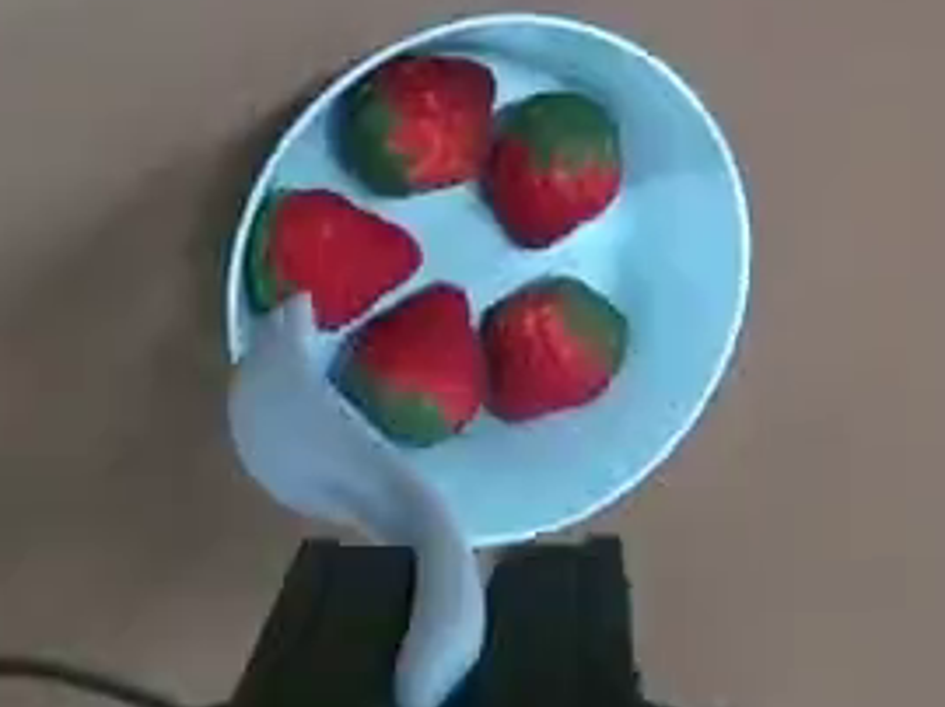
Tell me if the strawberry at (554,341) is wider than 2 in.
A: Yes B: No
B

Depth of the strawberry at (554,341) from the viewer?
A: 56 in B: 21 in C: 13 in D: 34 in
C

